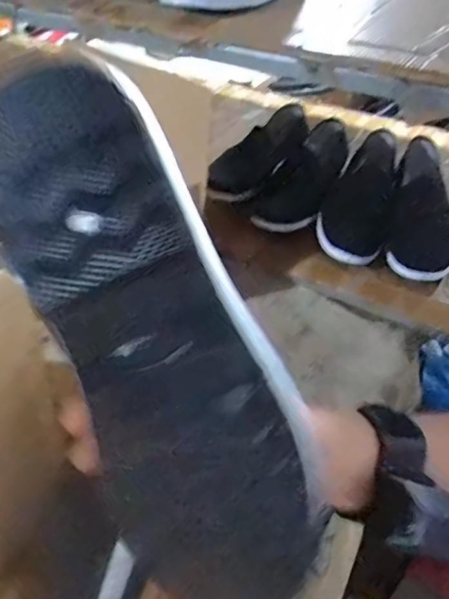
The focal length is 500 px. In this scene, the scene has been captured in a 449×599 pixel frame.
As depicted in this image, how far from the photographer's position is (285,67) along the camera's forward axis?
492mm

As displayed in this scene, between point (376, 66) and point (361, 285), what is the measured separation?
29.1 cm

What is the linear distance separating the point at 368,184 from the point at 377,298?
206 millimetres

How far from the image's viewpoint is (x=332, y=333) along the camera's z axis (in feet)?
2.210

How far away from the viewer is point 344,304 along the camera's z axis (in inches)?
26.61

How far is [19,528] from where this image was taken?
37.7 cm

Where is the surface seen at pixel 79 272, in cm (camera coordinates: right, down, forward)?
(-5.5, -1.1, 20.0)

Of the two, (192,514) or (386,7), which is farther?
(386,7)

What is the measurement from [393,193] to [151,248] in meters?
0.618

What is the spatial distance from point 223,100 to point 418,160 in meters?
0.506

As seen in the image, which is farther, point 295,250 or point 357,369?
point 295,250

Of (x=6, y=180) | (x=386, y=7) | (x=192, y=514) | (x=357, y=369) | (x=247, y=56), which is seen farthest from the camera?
(x=386, y=7)

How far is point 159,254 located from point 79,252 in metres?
0.031

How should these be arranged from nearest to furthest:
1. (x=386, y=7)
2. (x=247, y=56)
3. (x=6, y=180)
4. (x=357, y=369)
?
(x=6, y=180) < (x=247, y=56) < (x=357, y=369) < (x=386, y=7)

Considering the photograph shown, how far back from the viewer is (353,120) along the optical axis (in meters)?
1.041

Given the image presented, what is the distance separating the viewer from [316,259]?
2.240 ft

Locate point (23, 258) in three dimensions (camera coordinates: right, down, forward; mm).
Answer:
(-75, -16, 197)

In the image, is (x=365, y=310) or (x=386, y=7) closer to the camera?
(x=365, y=310)

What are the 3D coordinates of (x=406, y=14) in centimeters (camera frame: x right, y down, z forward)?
(30.9, -48.3, 81.5)

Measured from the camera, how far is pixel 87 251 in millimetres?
197

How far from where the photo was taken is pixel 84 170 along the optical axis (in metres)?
0.191

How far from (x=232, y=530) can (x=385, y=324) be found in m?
0.484

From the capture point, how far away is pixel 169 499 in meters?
0.223
